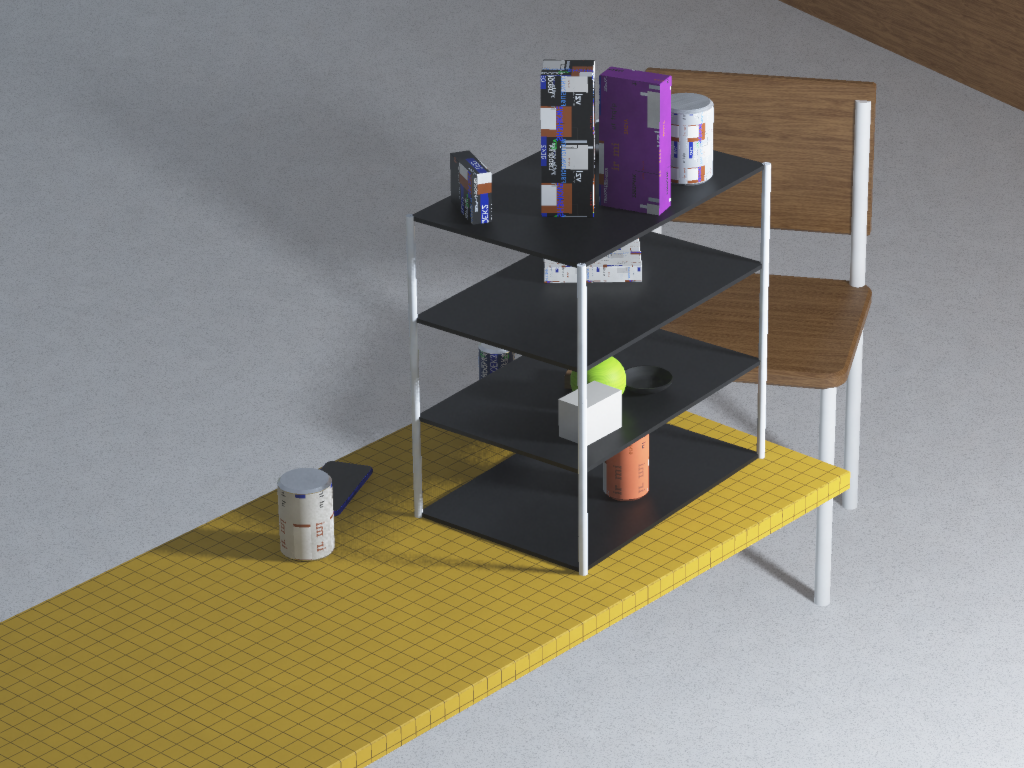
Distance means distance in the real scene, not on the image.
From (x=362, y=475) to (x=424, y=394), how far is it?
6.764ft

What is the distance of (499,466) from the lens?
4.79m

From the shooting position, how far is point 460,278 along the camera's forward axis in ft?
24.11

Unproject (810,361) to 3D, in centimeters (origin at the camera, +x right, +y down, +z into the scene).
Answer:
(52.2, -3.9, 585.6)

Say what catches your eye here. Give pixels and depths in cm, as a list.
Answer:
- can (306, 514): 451.3 cm

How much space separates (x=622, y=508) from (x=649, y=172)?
0.51 metres

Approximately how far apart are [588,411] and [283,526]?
1.455 feet

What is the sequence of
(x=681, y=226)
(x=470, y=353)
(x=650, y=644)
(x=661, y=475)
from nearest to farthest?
(x=661, y=475) → (x=650, y=644) → (x=470, y=353) → (x=681, y=226)

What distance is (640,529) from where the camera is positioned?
15.113 ft

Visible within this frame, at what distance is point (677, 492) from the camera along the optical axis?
4.71 meters

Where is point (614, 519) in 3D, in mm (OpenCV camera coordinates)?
(142, 188, 4634)

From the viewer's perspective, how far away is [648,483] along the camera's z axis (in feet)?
15.40

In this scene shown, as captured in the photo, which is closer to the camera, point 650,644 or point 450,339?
point 650,644

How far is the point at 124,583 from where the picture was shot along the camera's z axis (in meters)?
4.50

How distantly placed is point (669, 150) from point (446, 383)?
2461mm

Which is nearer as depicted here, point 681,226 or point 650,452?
point 650,452

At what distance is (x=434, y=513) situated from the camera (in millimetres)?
4657

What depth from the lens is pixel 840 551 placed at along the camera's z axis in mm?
6191
